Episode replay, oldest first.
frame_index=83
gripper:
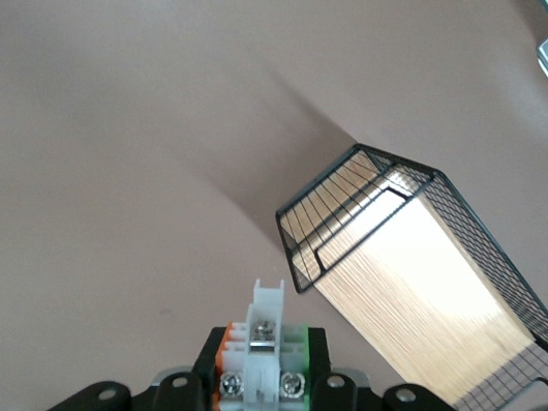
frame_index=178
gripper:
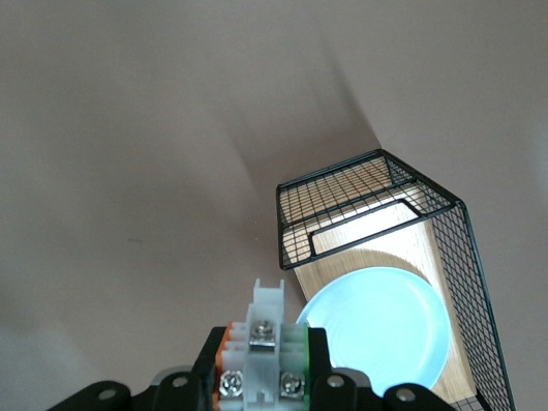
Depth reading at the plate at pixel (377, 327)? That's 45 centimetres.
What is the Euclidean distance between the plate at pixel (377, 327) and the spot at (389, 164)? Roughly 20 centimetres in a straight line.
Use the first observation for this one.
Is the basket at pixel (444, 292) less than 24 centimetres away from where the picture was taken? no
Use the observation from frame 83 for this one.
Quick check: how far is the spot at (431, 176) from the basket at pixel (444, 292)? It comes to 18 centimetres.
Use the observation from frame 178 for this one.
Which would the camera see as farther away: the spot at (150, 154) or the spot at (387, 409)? The spot at (150, 154) lies farther out.
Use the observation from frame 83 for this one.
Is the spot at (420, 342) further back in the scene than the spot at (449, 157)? no
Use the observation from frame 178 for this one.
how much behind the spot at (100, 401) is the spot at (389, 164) Just about 39 centimetres.
